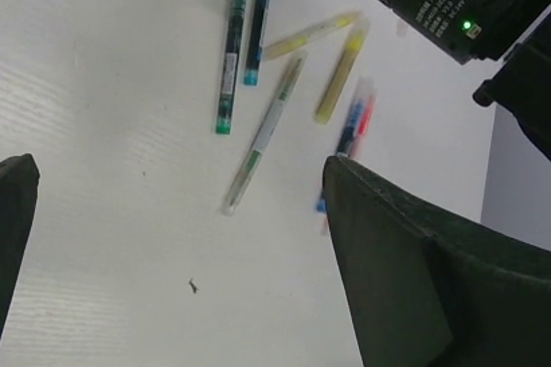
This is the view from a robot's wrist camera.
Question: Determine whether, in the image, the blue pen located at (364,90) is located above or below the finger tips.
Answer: above

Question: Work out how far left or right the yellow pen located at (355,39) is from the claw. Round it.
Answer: 6 inches right

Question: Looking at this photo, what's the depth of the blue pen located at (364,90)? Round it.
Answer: about 20 inches

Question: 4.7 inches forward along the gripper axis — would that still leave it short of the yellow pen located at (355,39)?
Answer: yes

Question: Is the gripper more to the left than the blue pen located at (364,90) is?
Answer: yes

